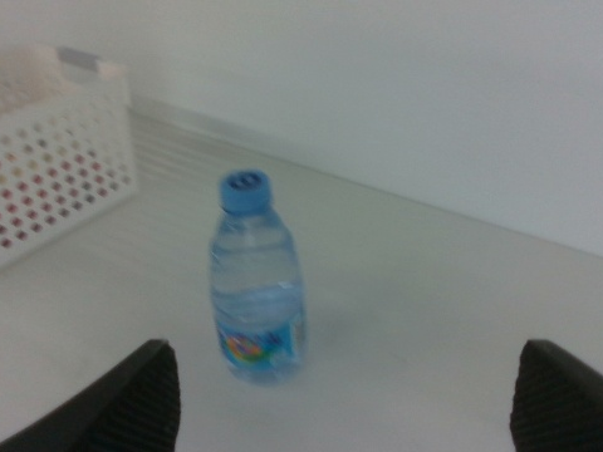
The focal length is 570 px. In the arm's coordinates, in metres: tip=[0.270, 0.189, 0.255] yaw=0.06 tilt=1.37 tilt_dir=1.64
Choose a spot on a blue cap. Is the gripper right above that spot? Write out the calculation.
Blue cap: at (246, 196)
Going straight down, the gripper lands: below the image
Error right in the image ≈ -0.052 m
Error up in the image ≈ 0.207 m
Image right, in the arm's axes = (cos(yaw), sin(yaw)) = (cos(0.06), sin(0.06)) = (0.998, 0.060)
Image up, in the arm's axes = (-sin(yaw), cos(yaw)) = (-0.060, 0.998)
Move = error right × image right + error up × image up = -0.052 × (0.998, 0.060) + 0.207 × (-0.060, 0.998) = (-0.064, 0.203) m
New position = tip + move = (0.270, 0.189) + (-0.064, 0.203) = (0.206, 0.392) m
Distance to move = √((-0.064)² + 0.203²) = 0.213 m
Lined up (within 0.02 m)? 0.213 ≥ 0.02, so no
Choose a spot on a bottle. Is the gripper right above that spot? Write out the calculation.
Bottle: at (255, 275)
Going straight down, the gripper lands: below the image
Error right in the image ≈ -0.052 m
Error up in the image ≈ 0.205 m
Image right, in the arm's axes = (cos(yaw), sin(yaw)) = (cos(0.06), sin(0.06)) = (0.998, 0.060)
Image up, in the arm's axes = (-sin(yaw), cos(yaw)) = (-0.060, 0.998)
Move = error right × image right + error up × image up = -0.052 × (0.998, 0.060) + 0.205 × (-0.060, 0.998) = (-0.064, 0.201) m
New position = tip + move = (0.270, 0.189) + (-0.064, 0.201) = (0.206, 0.390) m
Distance to move = √((-0.064)² + 0.201²) = 0.211 m
Lined up (within 0.02 m)? 0.211 ≥ 0.02, so no
